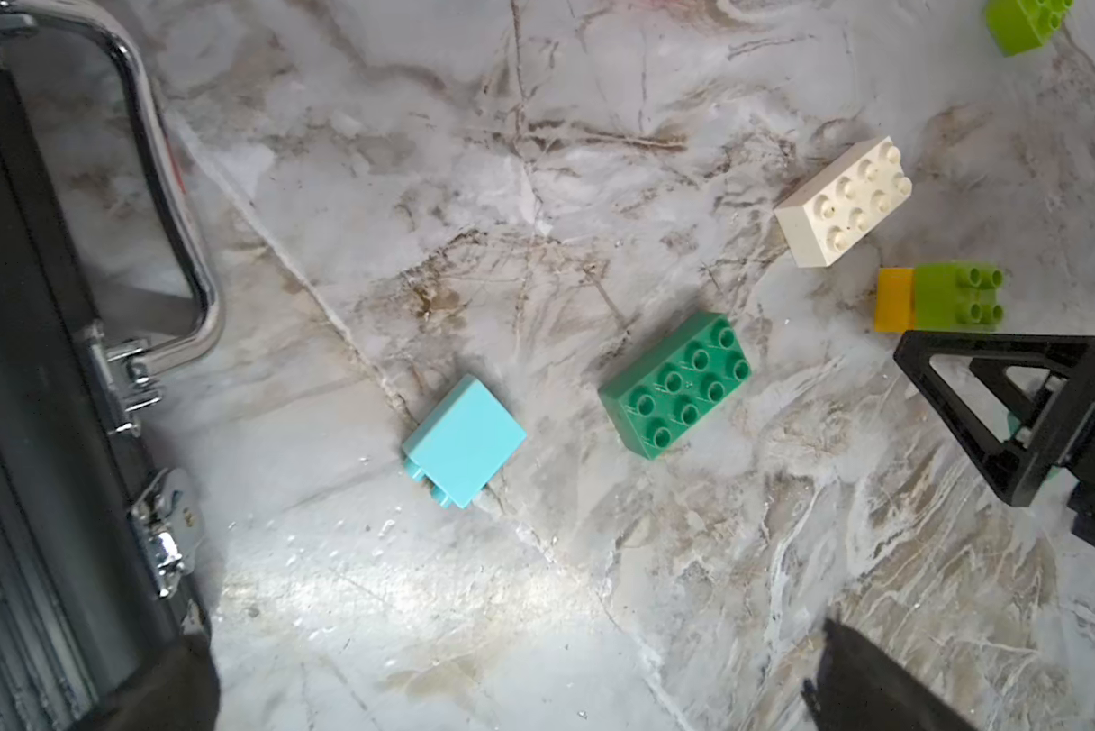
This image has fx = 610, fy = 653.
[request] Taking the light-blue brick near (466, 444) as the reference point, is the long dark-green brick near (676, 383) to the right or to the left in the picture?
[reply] right
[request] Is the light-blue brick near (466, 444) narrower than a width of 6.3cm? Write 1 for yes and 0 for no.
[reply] 1
